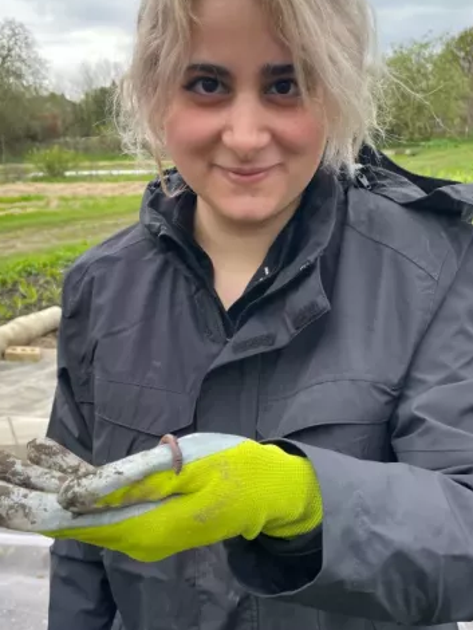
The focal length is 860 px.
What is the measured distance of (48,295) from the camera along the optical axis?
6.15 m

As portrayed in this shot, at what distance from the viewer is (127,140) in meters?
1.38

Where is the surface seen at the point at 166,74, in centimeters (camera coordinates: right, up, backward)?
(-9, 29, -107)

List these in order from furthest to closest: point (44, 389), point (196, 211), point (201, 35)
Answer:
point (44, 389), point (196, 211), point (201, 35)

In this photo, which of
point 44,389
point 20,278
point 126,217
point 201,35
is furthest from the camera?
point 126,217

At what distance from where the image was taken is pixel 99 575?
131 centimetres

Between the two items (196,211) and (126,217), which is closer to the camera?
(196,211)

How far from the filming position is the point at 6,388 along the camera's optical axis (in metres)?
4.35

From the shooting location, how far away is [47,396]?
4.23m

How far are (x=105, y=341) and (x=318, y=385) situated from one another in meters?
0.33

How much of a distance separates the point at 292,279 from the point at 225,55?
28 cm

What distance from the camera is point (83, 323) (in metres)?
1.24

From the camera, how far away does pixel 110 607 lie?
1336 mm

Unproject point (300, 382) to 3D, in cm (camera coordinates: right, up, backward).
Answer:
(8, -8, -102)

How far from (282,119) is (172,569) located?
581 millimetres

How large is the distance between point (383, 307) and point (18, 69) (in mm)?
11963

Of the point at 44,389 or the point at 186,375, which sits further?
the point at 44,389

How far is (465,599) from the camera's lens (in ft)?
2.76

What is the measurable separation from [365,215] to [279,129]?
0.53 ft

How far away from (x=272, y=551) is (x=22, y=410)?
333 centimetres

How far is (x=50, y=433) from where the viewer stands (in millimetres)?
1319

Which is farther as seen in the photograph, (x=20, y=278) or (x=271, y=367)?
(x=20, y=278)

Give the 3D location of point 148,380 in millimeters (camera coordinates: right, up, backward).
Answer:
(-115, -85, -1125)
